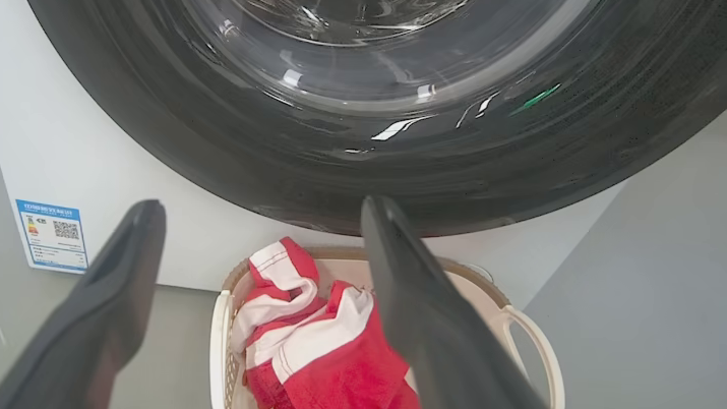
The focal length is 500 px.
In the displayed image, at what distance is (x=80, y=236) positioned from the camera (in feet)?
1.68

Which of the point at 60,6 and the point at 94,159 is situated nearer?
the point at 60,6

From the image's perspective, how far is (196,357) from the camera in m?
0.55

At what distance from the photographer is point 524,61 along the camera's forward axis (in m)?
0.38

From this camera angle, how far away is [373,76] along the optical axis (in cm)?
40.9

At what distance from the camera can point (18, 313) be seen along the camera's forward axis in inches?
20.57

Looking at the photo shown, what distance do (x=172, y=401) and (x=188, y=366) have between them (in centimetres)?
3.9

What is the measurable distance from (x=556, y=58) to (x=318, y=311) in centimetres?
27.2

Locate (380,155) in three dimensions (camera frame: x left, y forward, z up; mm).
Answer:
(-14, 414, 40)

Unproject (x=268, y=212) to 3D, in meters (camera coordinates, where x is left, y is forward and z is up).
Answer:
(0.083, 0.440, -0.007)

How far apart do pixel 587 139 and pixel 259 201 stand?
25.4cm

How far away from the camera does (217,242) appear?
0.53m

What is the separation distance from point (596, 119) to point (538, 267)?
24.0cm

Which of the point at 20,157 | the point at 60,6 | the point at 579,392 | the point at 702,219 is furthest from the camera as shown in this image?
the point at 702,219

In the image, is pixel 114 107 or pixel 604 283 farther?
pixel 604 283

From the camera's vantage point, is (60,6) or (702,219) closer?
(60,6)

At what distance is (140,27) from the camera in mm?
323

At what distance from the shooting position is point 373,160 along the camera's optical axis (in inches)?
16.37

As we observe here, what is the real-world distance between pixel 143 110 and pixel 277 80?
108 millimetres

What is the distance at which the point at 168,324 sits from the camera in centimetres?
56.9

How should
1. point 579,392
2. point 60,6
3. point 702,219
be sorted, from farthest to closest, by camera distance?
point 702,219 > point 579,392 > point 60,6

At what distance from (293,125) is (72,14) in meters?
0.18

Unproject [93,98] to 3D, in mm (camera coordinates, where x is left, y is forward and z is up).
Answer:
(209, 354, 81)
